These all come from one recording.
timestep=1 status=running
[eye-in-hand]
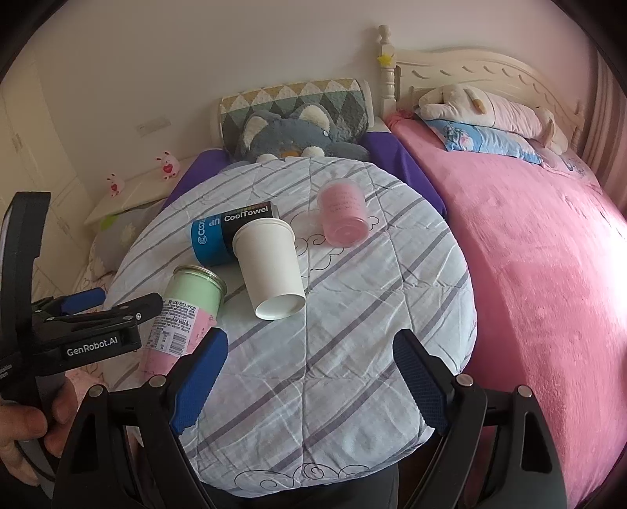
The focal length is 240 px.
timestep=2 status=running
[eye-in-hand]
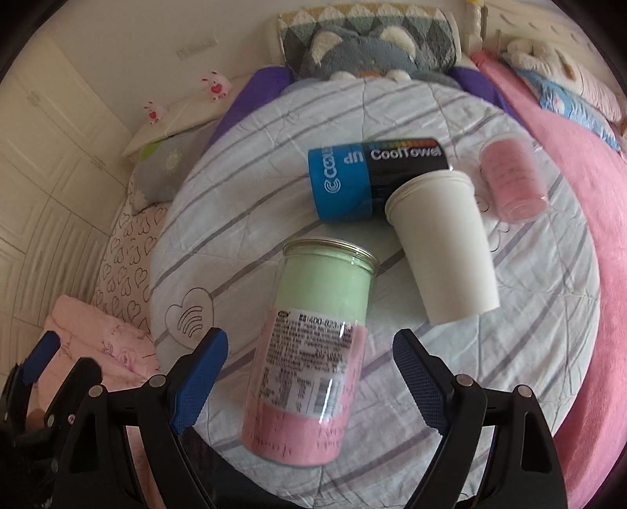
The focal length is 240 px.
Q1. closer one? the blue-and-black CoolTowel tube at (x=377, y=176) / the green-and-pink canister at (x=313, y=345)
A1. green-and-pink canister

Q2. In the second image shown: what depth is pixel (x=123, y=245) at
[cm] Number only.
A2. 97.3

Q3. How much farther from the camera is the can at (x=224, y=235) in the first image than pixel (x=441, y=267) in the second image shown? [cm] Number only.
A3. 14.3

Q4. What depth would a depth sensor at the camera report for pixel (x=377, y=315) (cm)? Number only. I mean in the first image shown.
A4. 24.0

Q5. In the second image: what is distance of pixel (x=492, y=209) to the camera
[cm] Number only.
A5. 17.9

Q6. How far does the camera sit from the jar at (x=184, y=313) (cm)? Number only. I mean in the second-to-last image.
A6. 20.3

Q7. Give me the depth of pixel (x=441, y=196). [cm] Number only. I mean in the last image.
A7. 13.2

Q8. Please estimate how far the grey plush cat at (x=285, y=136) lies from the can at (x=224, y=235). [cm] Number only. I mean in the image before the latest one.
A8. 74.8

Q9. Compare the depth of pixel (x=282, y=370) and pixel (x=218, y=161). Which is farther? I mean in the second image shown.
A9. pixel (x=218, y=161)

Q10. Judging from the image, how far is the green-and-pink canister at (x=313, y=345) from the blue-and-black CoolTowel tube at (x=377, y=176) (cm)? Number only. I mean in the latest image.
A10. 12.0

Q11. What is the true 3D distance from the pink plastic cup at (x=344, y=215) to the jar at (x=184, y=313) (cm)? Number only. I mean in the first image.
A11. 19.8

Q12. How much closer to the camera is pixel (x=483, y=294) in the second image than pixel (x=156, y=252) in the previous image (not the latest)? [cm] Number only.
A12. 23.4

